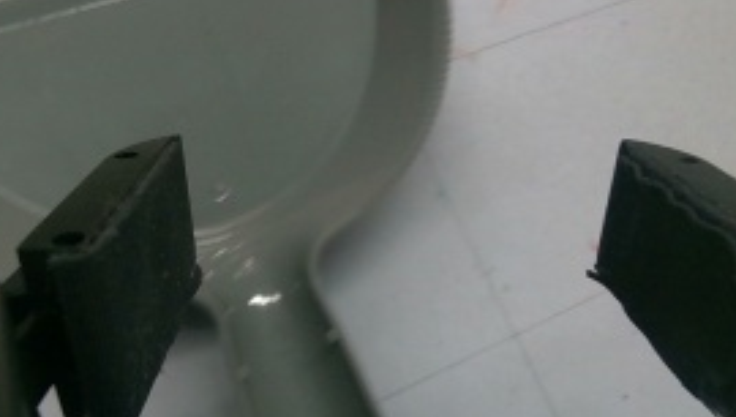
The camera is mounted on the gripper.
What's the distance to pixel x=590, y=124 from the camera position?
(A) 0.448 m
(B) 0.205 m

B

Pixel x=715, y=104 or pixel x=276, y=227, which one's closer?
(A) pixel x=276, y=227
(B) pixel x=715, y=104

A

Where along the depth axis is pixel x=448, y=216, counting from the camera?
(A) 0.132 m
(B) 0.189 m
(C) 0.388 m
(D) 0.271 m

B

What is the direct line distance between pixel x=581, y=83 and pixel x=590, y=124? Measure in m.

0.016 m

Tell me the distance between pixel x=448, y=216 and pixel x=631, y=342.
(A) 0.116 m
(B) 0.069 m

B

Say whether pixel x=631, y=342 is located less than 0.1 m from the camera that shot this.
(A) Yes
(B) No

B

Work out how far pixel x=276, y=227 is from pixel x=88, y=12.
(A) 0.020 m
(B) 0.044 m
(C) 0.009 m
(D) 0.095 m

D

Depth of pixel x=88, y=12 from the viewer?
(A) 0.096 m
(B) 0.047 m
(C) 0.194 m

C

